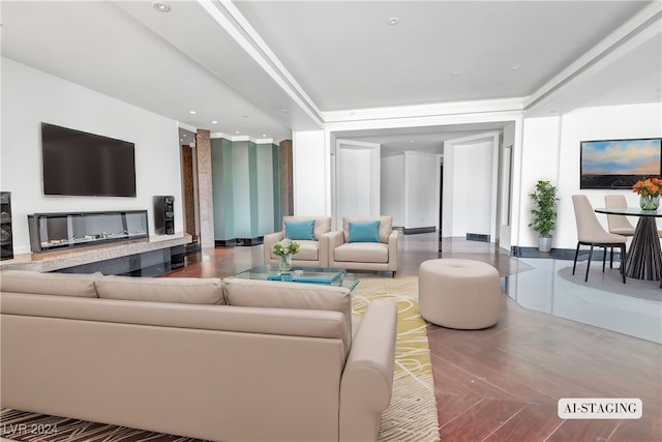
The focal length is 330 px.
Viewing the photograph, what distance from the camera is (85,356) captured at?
156 centimetres

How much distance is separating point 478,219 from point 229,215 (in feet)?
22.0

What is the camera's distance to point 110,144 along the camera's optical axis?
5.10 metres

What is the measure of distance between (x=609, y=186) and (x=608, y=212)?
98.0 inches

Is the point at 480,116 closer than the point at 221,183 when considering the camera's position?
Yes

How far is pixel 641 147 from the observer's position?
5875 millimetres

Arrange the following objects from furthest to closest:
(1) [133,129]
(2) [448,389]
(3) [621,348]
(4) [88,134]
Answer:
(1) [133,129] → (4) [88,134] → (3) [621,348] → (2) [448,389]

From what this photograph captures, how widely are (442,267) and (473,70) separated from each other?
3.31 meters

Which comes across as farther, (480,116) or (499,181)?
(499,181)

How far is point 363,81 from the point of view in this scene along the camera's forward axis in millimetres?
5172

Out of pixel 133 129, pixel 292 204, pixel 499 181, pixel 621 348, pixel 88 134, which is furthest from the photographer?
pixel 292 204

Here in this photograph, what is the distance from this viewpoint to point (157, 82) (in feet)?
15.0

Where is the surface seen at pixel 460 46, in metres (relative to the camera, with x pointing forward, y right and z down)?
(4.00, 1.60, -2.15)

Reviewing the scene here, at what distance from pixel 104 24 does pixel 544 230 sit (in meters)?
7.31

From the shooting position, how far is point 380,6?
3172 millimetres

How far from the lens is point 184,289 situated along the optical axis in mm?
1551

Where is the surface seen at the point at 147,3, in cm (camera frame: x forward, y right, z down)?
(255, -144, -170)

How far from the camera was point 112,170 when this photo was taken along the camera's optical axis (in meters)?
5.14

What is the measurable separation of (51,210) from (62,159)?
0.69 m

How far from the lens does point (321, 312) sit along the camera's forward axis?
1.36 metres

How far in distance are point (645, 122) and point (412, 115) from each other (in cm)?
411

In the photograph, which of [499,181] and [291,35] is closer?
[291,35]

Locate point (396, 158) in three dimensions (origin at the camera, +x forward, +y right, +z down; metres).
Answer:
(11.17, 2.26, -2.13)
